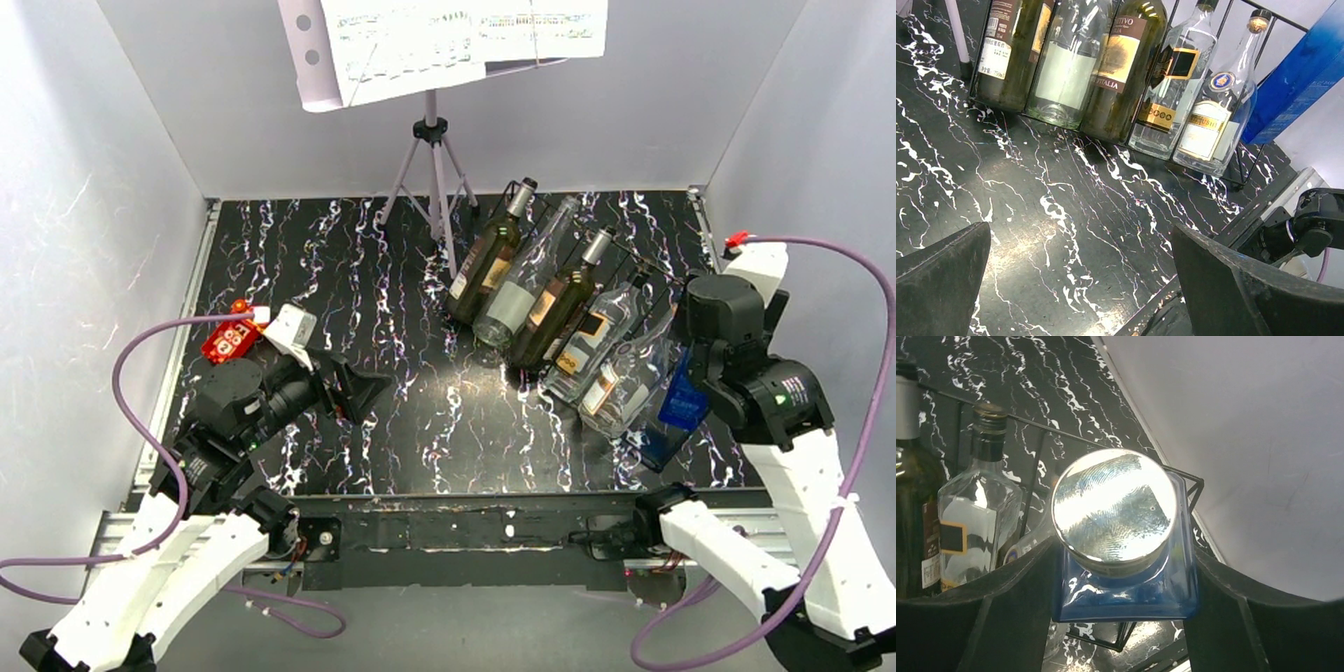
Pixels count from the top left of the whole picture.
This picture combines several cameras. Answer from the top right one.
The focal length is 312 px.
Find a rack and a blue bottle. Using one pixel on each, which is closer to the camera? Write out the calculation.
Rack: pixel (1241, 165), depth ≈ 62.5 cm
Blue bottle: pixel (1304, 79), depth ≈ 43.7 cm
Depths: 43.7 < 62.5
Closer: blue bottle
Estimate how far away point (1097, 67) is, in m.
0.456
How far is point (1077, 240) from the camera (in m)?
0.428
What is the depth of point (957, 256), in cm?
11.0
